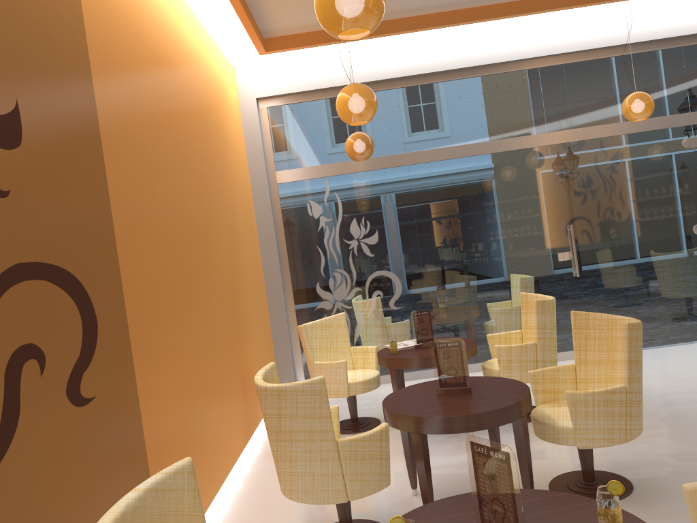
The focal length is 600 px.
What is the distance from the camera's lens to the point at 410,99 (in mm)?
7011

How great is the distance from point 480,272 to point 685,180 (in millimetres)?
2558

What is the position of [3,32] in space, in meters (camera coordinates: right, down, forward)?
(-1.29, -0.85, 2.25)

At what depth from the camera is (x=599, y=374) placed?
152 inches

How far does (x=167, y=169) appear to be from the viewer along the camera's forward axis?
3972 mm

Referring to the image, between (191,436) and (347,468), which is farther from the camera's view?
(191,436)

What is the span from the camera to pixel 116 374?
9.21ft

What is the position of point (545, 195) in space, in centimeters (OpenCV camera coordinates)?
(228, -76, 699)

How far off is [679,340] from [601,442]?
441cm

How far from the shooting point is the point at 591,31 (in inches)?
269

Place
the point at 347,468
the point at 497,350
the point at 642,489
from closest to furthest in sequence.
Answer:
the point at 347,468 < the point at 642,489 < the point at 497,350

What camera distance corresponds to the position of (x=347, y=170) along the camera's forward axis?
7.04 metres

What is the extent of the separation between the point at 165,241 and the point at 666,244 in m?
5.79

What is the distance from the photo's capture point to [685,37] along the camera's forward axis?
6890mm

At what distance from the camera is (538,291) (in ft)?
23.0

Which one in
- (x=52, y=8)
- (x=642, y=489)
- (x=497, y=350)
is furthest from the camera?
(x=497, y=350)

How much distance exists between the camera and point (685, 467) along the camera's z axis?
3.74 metres

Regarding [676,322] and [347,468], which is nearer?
[347,468]

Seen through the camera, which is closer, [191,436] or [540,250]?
[191,436]

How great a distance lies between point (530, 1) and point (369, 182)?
258 centimetres

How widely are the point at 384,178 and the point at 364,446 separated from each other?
4.42m

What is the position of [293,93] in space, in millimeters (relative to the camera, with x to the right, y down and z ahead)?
(-636, -1947, 7004)

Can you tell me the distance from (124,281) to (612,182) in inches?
229
